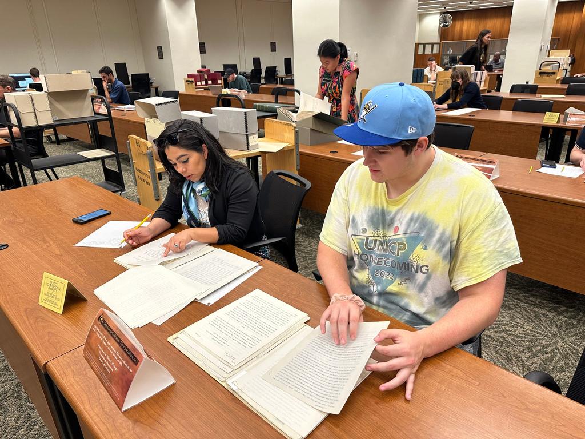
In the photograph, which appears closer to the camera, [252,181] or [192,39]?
[252,181]

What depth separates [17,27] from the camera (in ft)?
27.4

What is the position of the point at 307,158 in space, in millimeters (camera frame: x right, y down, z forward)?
(118, -491, 3162)

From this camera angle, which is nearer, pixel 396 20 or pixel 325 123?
pixel 325 123

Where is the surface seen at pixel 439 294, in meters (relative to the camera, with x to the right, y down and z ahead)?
(0.41, 0.21, 1.09)

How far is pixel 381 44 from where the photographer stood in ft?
21.0

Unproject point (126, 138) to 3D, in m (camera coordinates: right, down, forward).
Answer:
(-2.19, -1.07, 5.17)

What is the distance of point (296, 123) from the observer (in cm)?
325

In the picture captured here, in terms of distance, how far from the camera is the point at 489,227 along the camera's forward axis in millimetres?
984

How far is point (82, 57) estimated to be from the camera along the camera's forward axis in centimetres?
934

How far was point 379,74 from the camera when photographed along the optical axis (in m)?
6.55

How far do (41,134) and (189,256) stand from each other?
3.51 m

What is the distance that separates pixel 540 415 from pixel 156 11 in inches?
407

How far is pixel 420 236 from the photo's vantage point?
1.07m

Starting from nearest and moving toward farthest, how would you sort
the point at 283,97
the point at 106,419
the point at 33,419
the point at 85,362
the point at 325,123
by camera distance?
the point at 106,419, the point at 85,362, the point at 33,419, the point at 325,123, the point at 283,97

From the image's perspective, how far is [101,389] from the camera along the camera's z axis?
2.87 feet

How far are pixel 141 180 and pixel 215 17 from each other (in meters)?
9.98

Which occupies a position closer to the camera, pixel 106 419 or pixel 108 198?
pixel 106 419

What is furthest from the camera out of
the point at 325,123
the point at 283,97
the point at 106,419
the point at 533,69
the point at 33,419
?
the point at 533,69

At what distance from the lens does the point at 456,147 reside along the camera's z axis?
9.77 feet

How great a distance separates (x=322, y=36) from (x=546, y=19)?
17.6 feet

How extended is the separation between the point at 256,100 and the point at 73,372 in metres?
5.60

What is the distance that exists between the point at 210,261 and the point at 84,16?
10254 millimetres
